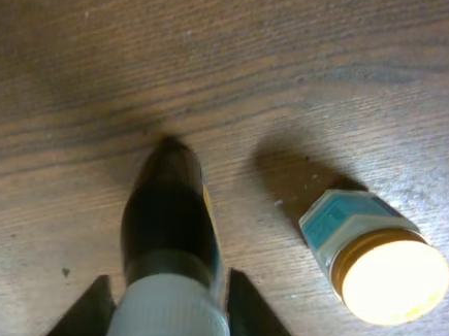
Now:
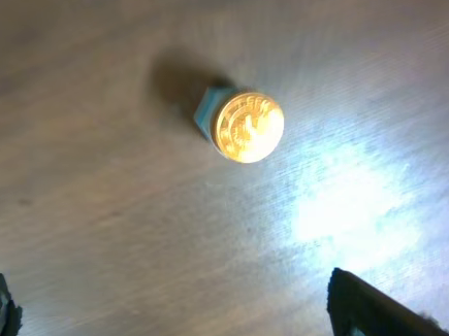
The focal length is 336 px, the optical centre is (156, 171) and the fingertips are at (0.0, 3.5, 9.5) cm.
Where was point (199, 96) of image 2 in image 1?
[313, 197]
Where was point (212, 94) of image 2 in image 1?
[333, 200]
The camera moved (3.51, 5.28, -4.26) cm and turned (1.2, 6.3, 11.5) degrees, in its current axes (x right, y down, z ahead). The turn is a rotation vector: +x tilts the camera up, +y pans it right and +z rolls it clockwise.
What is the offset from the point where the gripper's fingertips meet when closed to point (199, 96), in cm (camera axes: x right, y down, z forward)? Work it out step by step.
In image 1: (313, 197)
Lens distortion: small
Without the rotation = (313, 197) rotated by (-1.2, -6.3, -11.5) degrees = (273, 176)
Parallax in y = 176 - 96 = 80 px
Pixels from centre = 176 - 171 = 5 px
Depth = (focal length × move down - pixels from centre × move ahead) / parallax = (336 × 5.28 - 5 × (-4.26)) / 80 = (1774.08 - (-21.3)) / 80 = 1795.38 / 80 = 22.4 cm
Right of the camera = (x - centre x) × depth / focal length = (199 - 156) × 22.4 / 336 = 2.9 cm
Down from the camera = (y - centre y) × depth / focal length = (96 - 171) × 22.4 / 336 = -5.0 cm
Offset = (right, down, depth) - fingertips = (2.9, -5.0, 22.4) - (0.0, 3.5, 9.5) = (2.9, -8.5, 12.9) cm
Would the fingertips close on that exact spot? no
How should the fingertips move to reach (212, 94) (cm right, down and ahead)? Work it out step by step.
In image 1: (333, 200)
Lens distortion: small
Without the rotation = (333, 200) rotated by (-1.2, -6.3, -11.5) degrees = (291, 175)
Parallax in y = 175 - 94 = 81 px
Pixels from centre = 175 - 171 = 4 px
Depth = (focal length × move down - pixels from centre × move ahead) / parallax = (336 × 5.28 - 4 × (-4.26)) / 81 = (1774.08 - (-17.04)) / 81 = 1791.12 / 81 = 22.1 cm
Right of the camera = (x - centre x) × depth / focal length = (212 - 156) × 22.1 / 336 = 3.7 cm
Down from the camera = (y - centre y) × depth / focal length = (94 - 171) × 22.1 / 336 = -5.1 cm
Offset = (right, down, depth) - fingertips = (3.7, -5.1, 22.1) - (0.0, 3.5, 9.5) = (3.7, -8.6, 12.6) cm
Would the fingertips close on that exact spot? no
